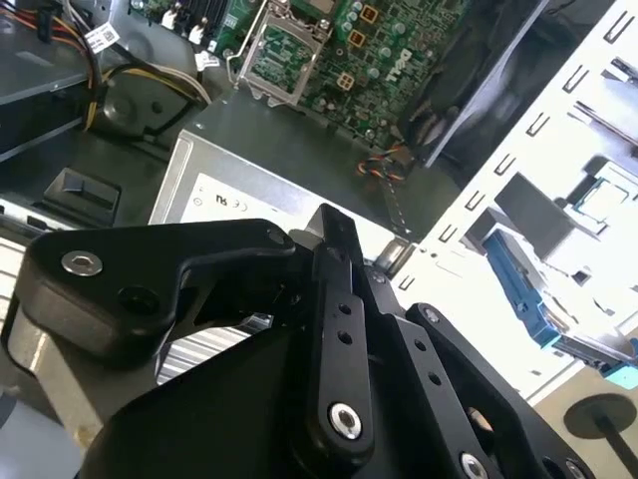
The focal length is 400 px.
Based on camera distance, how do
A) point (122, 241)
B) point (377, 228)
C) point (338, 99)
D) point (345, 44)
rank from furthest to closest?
1. point (338, 99)
2. point (345, 44)
3. point (377, 228)
4. point (122, 241)

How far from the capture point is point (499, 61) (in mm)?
180

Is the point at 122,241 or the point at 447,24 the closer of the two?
the point at 122,241

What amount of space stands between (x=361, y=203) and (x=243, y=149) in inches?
3.00

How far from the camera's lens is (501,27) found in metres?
0.195

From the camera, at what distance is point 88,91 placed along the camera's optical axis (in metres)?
0.285

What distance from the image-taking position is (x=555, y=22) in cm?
17.7

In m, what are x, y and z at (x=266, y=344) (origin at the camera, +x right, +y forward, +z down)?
(-0.011, 0.081, 0.022)

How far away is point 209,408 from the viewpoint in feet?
0.203

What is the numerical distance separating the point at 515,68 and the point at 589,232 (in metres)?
0.131

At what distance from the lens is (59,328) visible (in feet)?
0.219

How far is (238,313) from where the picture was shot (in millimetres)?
105

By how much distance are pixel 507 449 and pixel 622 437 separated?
2660mm

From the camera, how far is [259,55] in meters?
0.307

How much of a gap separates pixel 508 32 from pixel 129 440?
21.5 centimetres

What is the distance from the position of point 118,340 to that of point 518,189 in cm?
32.7

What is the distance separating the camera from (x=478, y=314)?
466 millimetres

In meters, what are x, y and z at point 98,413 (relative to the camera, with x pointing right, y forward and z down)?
(-0.034, 0.060, 0.027)

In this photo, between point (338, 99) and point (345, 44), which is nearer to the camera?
point (345, 44)

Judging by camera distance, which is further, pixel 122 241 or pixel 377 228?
pixel 377 228

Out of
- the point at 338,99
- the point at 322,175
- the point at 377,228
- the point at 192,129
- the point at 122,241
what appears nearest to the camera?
the point at 122,241

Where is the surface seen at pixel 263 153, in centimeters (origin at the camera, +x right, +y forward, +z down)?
(-3.2, 22.7, -4.9)

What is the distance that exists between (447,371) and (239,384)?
57mm
